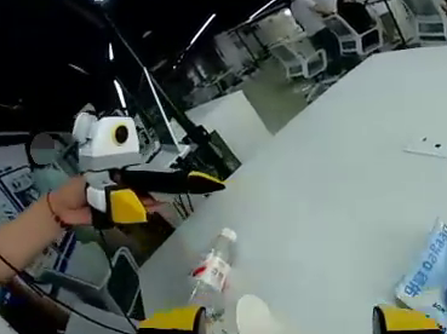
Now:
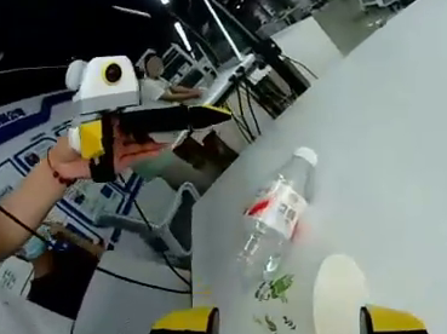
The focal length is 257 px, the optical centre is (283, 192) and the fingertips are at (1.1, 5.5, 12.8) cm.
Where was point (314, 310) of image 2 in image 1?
[238, 326]
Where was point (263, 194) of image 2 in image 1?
[201, 261]
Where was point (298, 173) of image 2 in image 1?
[223, 247]
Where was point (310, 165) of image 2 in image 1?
[231, 241]
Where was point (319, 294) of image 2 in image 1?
[240, 314]
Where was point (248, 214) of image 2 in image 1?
[192, 275]
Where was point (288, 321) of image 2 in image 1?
[225, 332]
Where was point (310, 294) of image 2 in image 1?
[235, 319]
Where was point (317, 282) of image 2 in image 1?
[239, 308]
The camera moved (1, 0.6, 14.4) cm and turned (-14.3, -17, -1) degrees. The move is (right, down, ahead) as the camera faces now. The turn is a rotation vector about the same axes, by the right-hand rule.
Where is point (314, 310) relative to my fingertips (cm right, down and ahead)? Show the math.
Match in image 1: (238, 326)
Lens distortion: too large to triangulate
Depth ≈ 13.8 cm
Right of the camera ≈ 1.8 cm
Down from the camera ≈ 6.9 cm
Offset = (right, down, depth) − fingertips = (1.8, 6.9, 13.8) − (1.1, 5.5, 12.8) = (0.7, 1.4, 1.0) cm
If I closed now, would that point be between the fingertips? maybe
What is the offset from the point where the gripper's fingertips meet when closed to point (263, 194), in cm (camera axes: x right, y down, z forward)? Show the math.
Match in image 1: (201, 261)
Lens distortion: too large to triangulate
Depth ≈ 27.9 cm
Right of the camera = (x − centre x) × depth ÷ focal length = (263 − 283) × 27.9 ÷ 257 = -2.2 cm
Down from the camera = (y − centre y) × depth ÷ focal length = (194 − 192) × 27.9 ÷ 257 = 0.2 cm
Offset = (right, down, depth) − fingertips = (-2.2, 0.2, 27.9) − (1.1, 5.5, 12.8) = (-3.3, -5.3, 15.1) cm
If I closed now, would that point be between the fingertips? no
